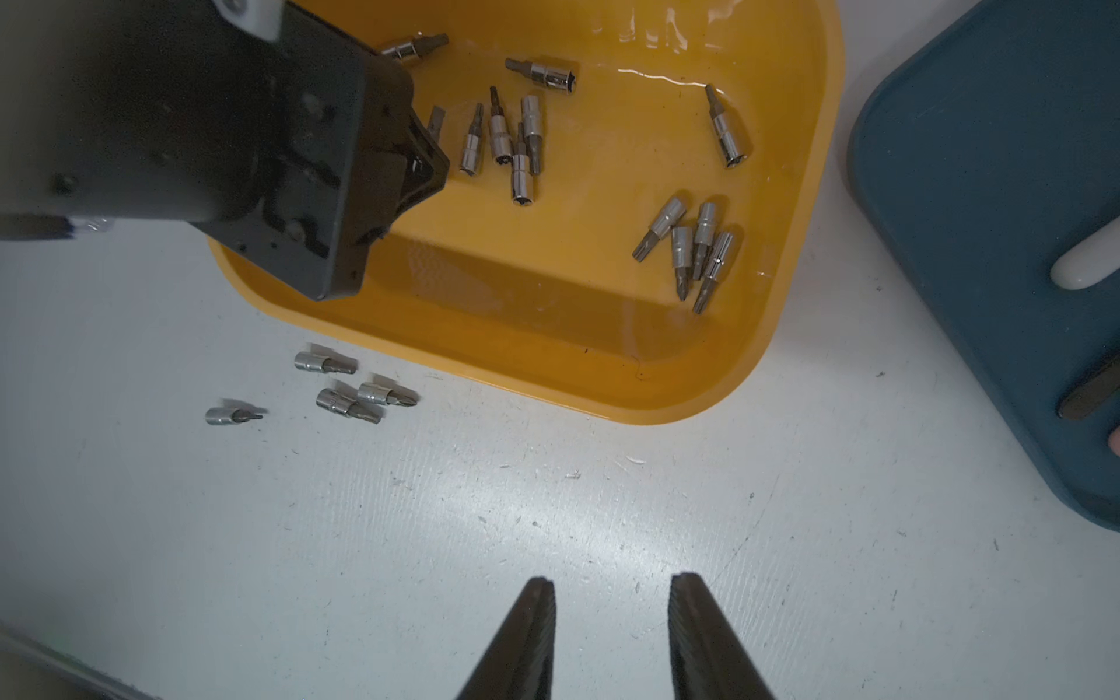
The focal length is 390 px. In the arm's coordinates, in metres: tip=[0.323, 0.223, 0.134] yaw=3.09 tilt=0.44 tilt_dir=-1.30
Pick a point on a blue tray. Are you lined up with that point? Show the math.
Blue tray: at (986, 144)
Where the gripper would land: (614, 447)
Gap right in the image ≈ 0.169 m
Gap up in the image ≈ 0.142 m
Image right, in the arm's axes = (cos(yaw), sin(yaw)) = (cos(3.09), sin(3.09)) = (-0.999, 0.052)
Image up, in the arm's axes = (-sin(yaw), cos(yaw)) = (-0.052, -0.999)
Move = gap right × image right + gap up × image up = 0.169 × (-0.999, 0.052) + 0.142 × (-0.052, -0.999) = (-0.176, -0.133) m
New position = tip + move = (0.323, 0.223) + (-0.176, -0.133) = (0.147, 0.090) m
Distance to move = √((-0.176)² + (-0.133)²) = 0.221 m
Lined up (within 0.02 m)? 0.221 ≥ 0.02, so no
